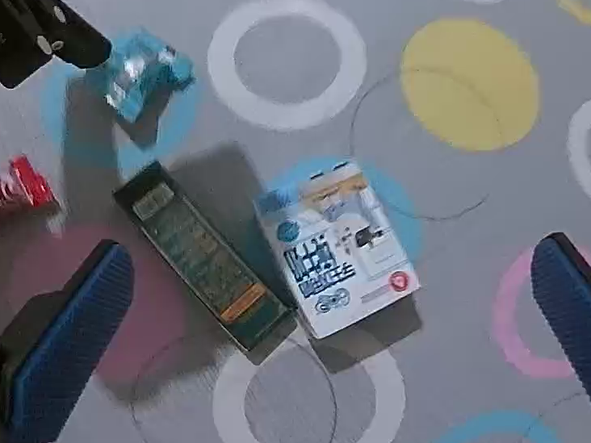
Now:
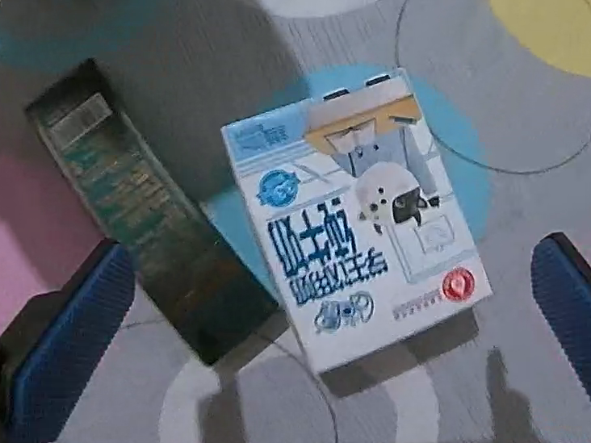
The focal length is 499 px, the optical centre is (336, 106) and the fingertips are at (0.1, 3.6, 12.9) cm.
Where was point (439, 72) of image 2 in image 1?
[379, 157]
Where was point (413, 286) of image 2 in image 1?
[372, 283]
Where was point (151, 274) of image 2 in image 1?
[207, 296]
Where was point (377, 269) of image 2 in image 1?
[349, 274]
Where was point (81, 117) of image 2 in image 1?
[153, 198]
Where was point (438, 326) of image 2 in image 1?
[389, 308]
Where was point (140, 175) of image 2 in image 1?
[196, 232]
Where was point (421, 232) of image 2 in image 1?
[373, 251]
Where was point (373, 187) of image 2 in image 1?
[342, 227]
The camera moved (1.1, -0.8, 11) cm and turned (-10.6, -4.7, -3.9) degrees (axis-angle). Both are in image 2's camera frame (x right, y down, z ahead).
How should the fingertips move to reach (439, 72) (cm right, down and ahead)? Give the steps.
Match in image 1: (379, 157)
Lens distortion: small
Corrected for the turn = (379, 157) rotated by (10.6, 4.7, 3.9) degrees = (420, 69)
Shift in x = 420 - 439 = -19 px
Pixels from centre = 420 - 336 = 84 px
Depth = (focal length * move right - pixels from centre * move ahead) / shift = (499 * 1.1 - 84 * 11) / (-19) = (548.9 - 924) / (-19) = -375.1 / (-19) = 19.7 cm
Right of the camera = (x - centre x) * depth / focal length = (439 - 336) * 19.7 / 499 = 4.1 cm
Down from the camera = (y - centre y) * depth / focal length = (72 - 106) * 19.7 / 499 = -1.3 cm
Offset = (right, down, depth) - fingertips = (4.1, -1.3, 19.7) - (0.1, 3.6, 12.9) = (4.0, -4.9, 6.8) cm
Between the fingers? no
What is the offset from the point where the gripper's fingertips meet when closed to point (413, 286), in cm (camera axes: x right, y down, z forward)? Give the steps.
Match in image 1: (372, 283)
Lens distortion: small
Corrected for the turn = (372, 283) rotated by (10.6, 4.7, 3.9) degrees = (402, 189)
Shift in y = 189 - 286 = -97 px
Pixels from centre = 189 - 106 = 83 px
Depth = (focal length * move down - pixels from centre * move ahead) / shift = (499 * (-0.8) - 83 * 11) / (-97) = (-399.2 - 913) / (-97) = -1312.2 / (-97) = 13.5 cm
Right of the camera ~ 2.2 cm
Down from the camera ~ 5.2 cm
Offset = (right, down, depth) - fingertips = (2.2, 5.2, 13.5) - (0.1, 3.6, 12.9) = (2.1, 1.6, 0.6) cm
Between the fingers? maybe
